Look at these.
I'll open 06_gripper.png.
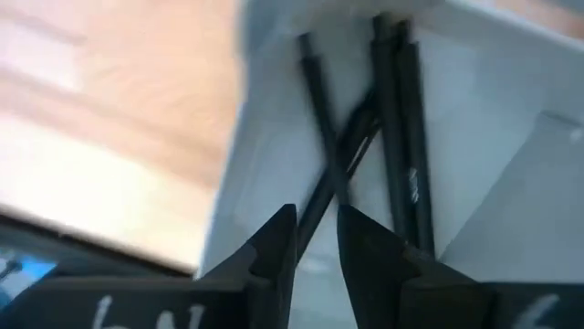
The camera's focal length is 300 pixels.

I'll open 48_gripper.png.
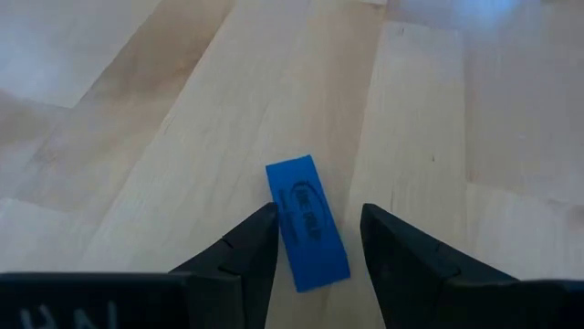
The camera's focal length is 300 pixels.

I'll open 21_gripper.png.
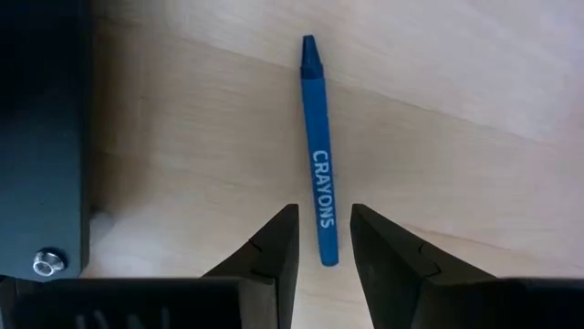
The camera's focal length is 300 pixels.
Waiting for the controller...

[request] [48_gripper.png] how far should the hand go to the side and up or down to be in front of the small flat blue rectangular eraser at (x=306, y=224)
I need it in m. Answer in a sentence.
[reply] The sideways and vertical offset from the gripper's axis to the small flat blue rectangular eraser at (x=306, y=224) is 0.005 meters to the left and 0.003 meters down.
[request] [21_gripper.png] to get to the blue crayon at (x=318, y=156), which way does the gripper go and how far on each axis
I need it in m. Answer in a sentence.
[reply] In the tool frame, the blue crayon at (x=318, y=156) is offset from the fingertips by 0.002 meters to the left, 0.023 meters up and 0.003 meters forward.
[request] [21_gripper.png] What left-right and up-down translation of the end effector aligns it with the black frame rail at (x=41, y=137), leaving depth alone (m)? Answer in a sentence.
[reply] In the wrist camera view, aligning the jaws with the black frame rail at (x=41, y=137) takes a move of 0.082 meters to the left and 0.035 meters up.
